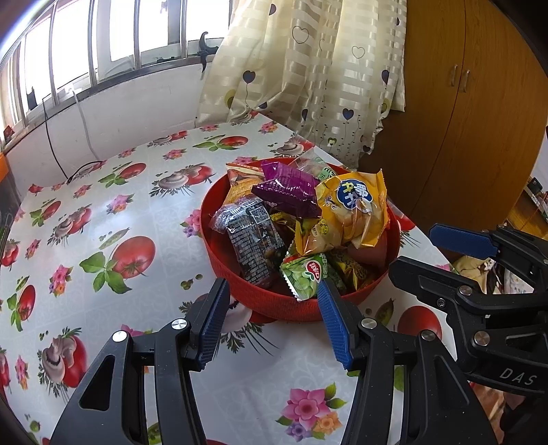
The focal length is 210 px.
- I'd like to know which is nearer the camera: the spot at (384, 115) or the spot at (145, 262).
- The spot at (145, 262).
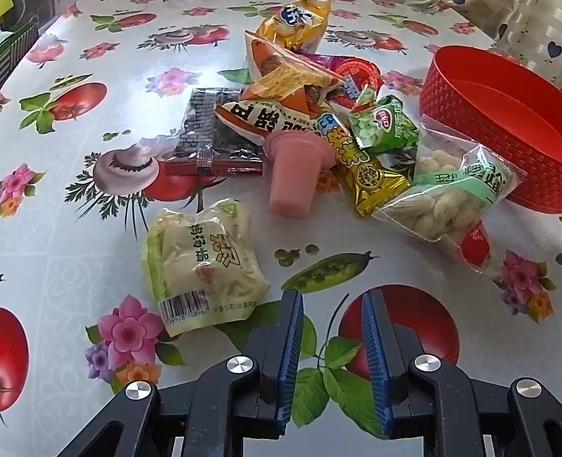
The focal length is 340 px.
- I'd like to know which is nearer the camera: the spot at (153, 7) or the spot at (253, 179).
- The spot at (253, 179).
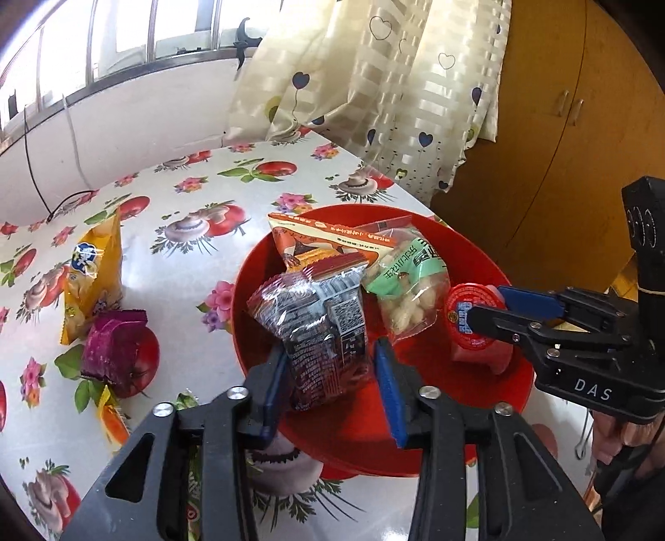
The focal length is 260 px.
- I'd like to know which is nearer the camera: the spot at (307, 230) or the spot at (180, 188).
- The spot at (307, 230).
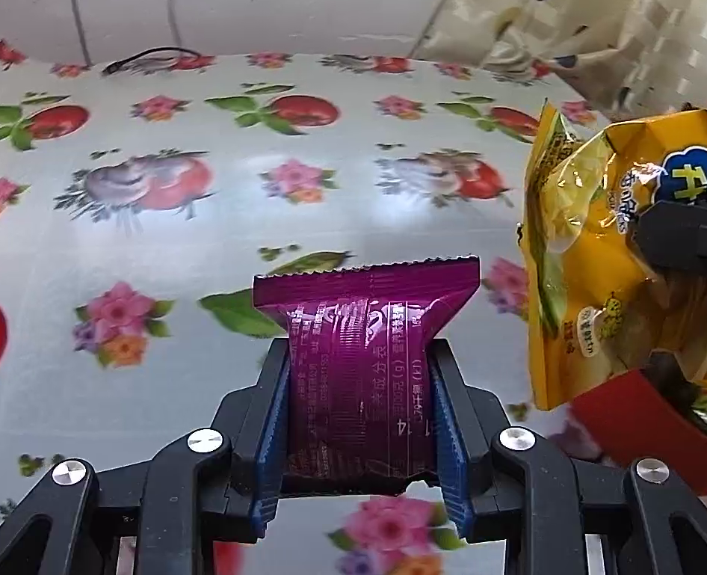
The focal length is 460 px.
- I'd like to know which is nearer the camera: the spot at (249, 546) or the spot at (383, 427).
- The spot at (383, 427).
